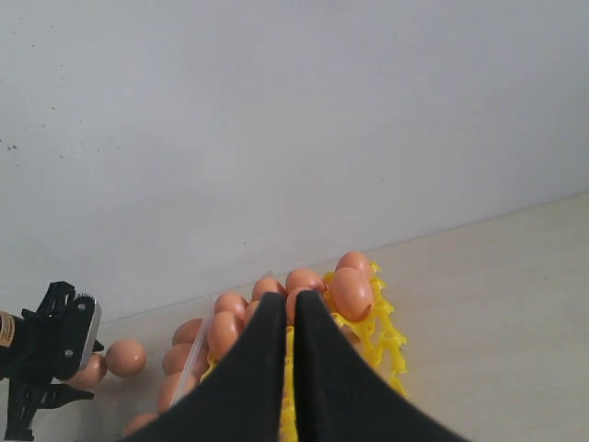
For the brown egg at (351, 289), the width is 38 millimetres.
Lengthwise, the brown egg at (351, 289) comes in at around 56 millimetres.
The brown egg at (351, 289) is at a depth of 439 millimetres.
